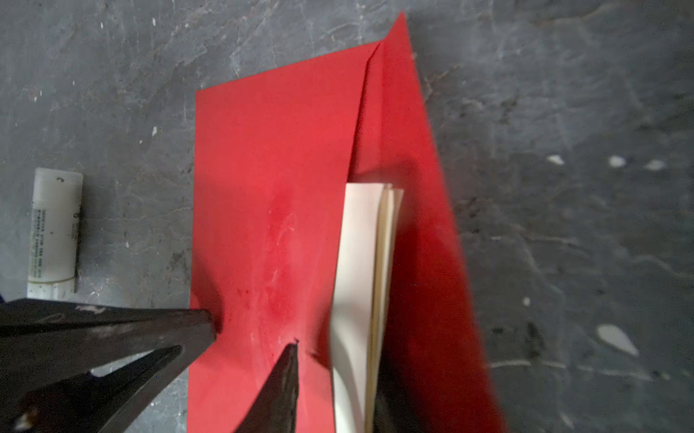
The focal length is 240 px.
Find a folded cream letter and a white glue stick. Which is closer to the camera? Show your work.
Folded cream letter: pixel (362, 262), depth ~ 8.6 cm
White glue stick: pixel (55, 228), depth ~ 18.7 cm
Compare the depths: 8.6 < 18.7
Answer: folded cream letter
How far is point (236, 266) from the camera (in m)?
0.127
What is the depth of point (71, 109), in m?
0.216
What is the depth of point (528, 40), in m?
0.078
